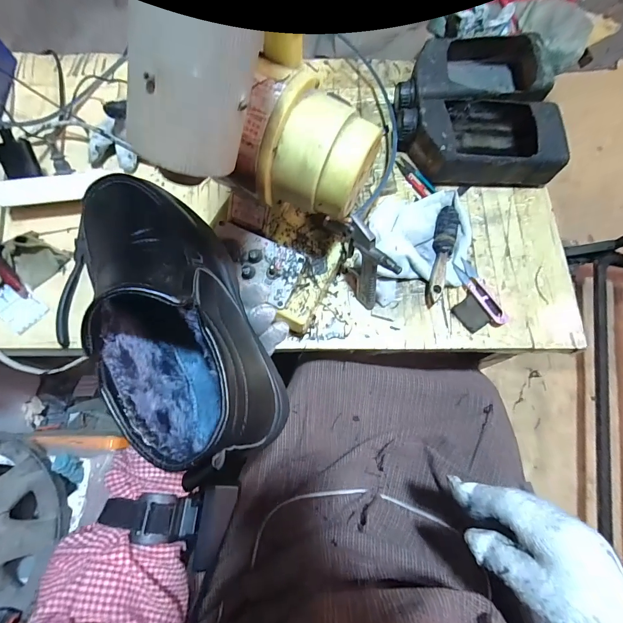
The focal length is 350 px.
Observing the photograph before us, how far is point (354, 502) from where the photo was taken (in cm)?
43.6

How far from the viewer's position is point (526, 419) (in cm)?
92.2

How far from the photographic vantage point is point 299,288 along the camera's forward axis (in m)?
0.42

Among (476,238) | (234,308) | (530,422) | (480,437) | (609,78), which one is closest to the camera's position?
(234,308)

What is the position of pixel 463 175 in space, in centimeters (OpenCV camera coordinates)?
(21.7, -19.4, 50.3)

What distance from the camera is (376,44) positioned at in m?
1.25

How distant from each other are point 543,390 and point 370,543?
2.580ft

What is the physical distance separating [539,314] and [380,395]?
23.8 cm

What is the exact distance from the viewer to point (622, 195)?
1.13m

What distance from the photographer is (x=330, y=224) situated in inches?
16.79

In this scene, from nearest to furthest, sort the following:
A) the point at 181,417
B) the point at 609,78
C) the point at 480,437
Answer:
the point at 181,417, the point at 480,437, the point at 609,78

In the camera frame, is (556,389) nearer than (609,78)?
Yes

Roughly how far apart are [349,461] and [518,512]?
19.7 cm

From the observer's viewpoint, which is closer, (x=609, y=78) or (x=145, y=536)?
(x=145, y=536)

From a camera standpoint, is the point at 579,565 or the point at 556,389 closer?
the point at 579,565

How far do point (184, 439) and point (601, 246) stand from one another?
3.619 ft

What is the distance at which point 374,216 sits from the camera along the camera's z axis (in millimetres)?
502

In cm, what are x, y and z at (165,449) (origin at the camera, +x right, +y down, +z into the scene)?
(-9.0, 8.5, 21.7)

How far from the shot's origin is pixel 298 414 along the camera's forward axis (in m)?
0.47

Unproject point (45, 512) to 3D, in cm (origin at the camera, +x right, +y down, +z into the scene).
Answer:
(-38.4, 29.1, 50.9)

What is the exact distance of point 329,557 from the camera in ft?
1.17

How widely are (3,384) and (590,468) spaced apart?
136.8 centimetres

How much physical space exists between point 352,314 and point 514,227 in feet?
0.90
